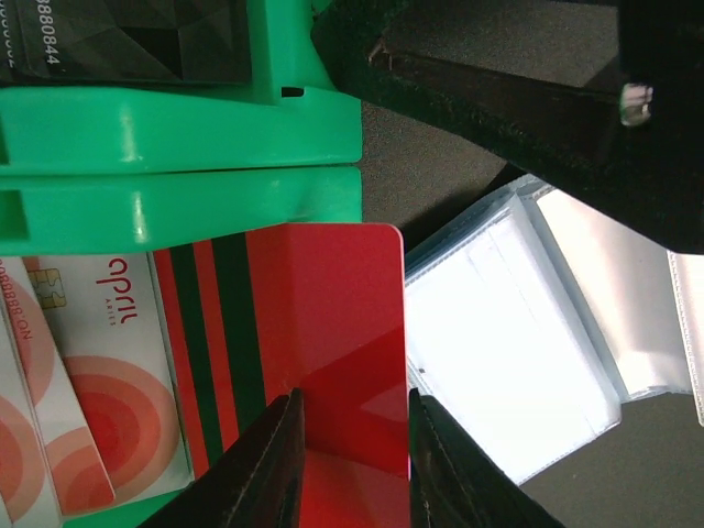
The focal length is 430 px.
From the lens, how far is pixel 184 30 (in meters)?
0.114

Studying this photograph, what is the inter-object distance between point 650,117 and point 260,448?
0.071 metres

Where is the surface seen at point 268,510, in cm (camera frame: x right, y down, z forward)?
(-1.2, 3.6, 6.3)

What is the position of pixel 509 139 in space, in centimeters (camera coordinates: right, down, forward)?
(2.7, -2.2, 7.4)

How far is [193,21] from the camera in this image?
114mm

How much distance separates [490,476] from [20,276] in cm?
12.3

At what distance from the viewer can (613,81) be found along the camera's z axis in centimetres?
14.5

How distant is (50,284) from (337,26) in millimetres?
105

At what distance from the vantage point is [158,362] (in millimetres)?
136

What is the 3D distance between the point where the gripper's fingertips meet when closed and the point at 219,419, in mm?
48

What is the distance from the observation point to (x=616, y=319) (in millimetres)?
151

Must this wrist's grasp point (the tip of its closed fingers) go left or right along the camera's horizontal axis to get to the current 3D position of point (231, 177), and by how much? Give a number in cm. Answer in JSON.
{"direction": "left", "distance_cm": 2.1}

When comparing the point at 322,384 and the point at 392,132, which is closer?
the point at 322,384

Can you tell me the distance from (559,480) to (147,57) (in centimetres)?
21.8

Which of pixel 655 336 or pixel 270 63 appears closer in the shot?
pixel 270 63

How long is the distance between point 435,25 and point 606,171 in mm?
93

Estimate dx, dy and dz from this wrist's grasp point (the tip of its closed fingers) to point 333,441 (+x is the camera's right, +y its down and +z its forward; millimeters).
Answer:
(-5, 5, -2)

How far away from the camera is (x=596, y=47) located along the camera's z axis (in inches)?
5.59

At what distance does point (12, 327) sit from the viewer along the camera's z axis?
0.379 ft

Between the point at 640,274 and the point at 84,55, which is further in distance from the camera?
the point at 640,274

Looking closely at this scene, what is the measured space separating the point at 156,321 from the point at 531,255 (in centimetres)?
11.9

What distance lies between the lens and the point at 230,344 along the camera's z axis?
110 mm

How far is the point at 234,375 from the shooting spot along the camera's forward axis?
0.112 m

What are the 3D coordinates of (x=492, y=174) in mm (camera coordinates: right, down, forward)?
(47, -32, 146)

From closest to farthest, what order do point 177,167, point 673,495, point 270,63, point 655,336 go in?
point 177,167
point 270,63
point 655,336
point 673,495

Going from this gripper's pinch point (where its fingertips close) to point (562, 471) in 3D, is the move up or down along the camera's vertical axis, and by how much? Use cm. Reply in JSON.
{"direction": "down", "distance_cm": 5.5}

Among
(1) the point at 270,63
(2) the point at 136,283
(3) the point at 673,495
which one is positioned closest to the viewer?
(1) the point at 270,63
